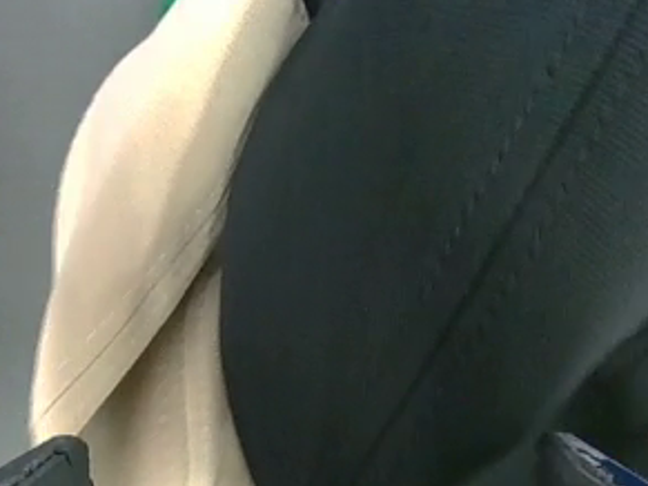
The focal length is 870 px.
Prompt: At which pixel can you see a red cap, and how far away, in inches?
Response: Not in frame.

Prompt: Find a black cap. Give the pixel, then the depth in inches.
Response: <537, 188>, 5.0 inches

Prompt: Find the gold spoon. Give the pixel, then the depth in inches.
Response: Not in view.

